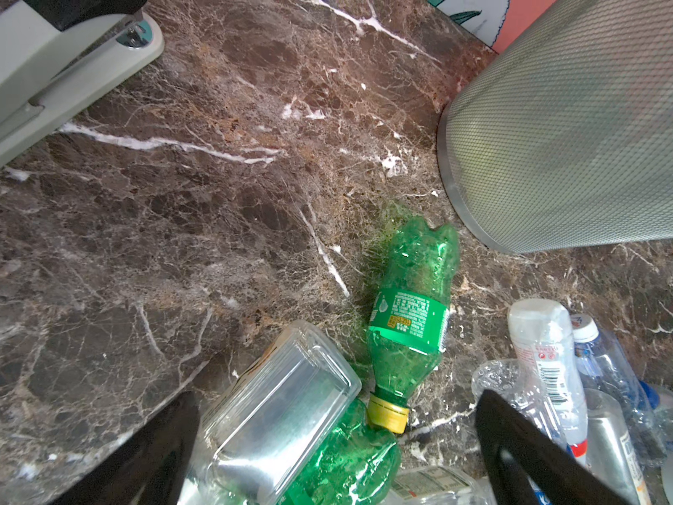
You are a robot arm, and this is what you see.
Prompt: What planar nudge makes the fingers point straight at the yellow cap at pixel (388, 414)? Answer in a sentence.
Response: The move is 4 centimetres right and 11 centimetres down.

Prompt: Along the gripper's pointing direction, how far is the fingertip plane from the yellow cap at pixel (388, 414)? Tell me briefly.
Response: 7 centimetres along the approach axis.

